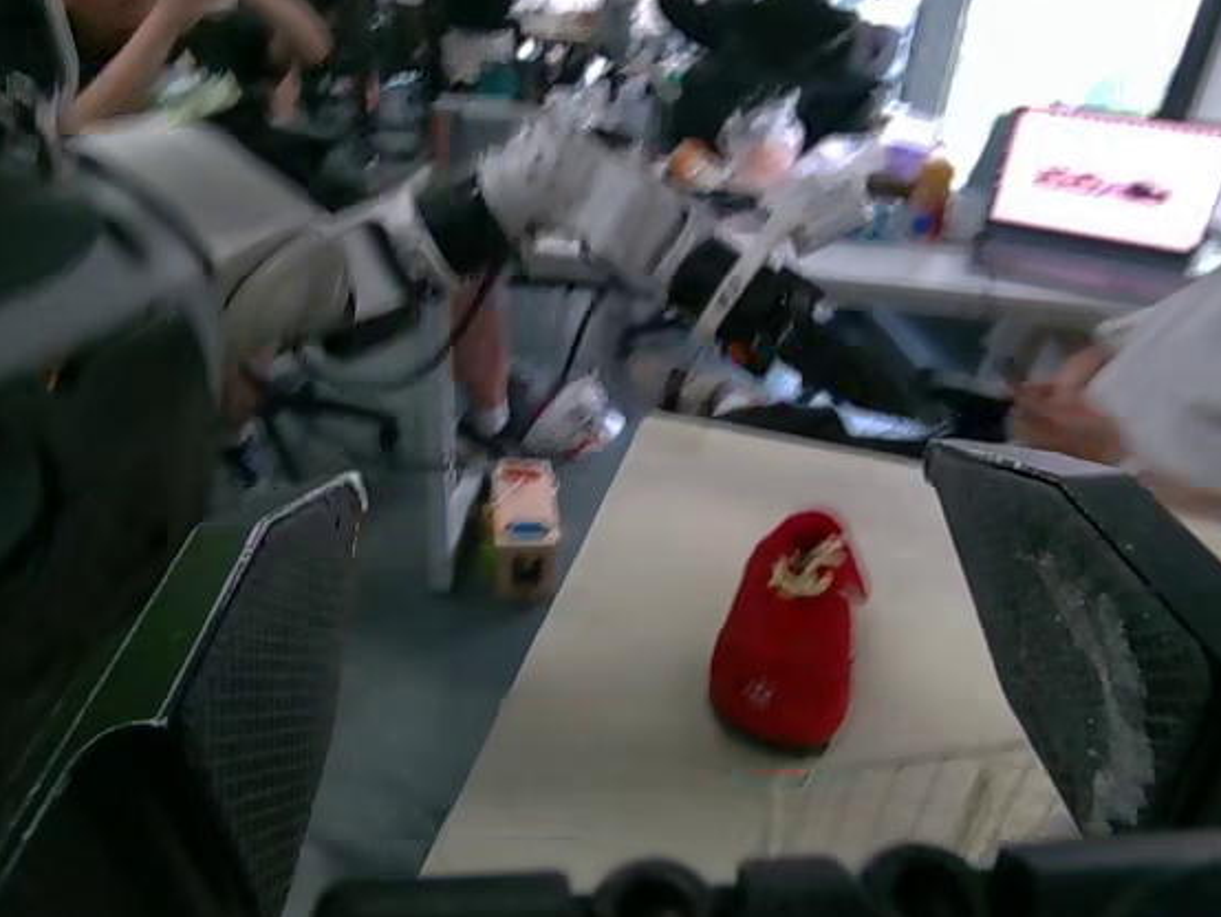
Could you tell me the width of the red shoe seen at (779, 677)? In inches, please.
2.6 in

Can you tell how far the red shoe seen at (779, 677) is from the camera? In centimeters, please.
43.5 cm

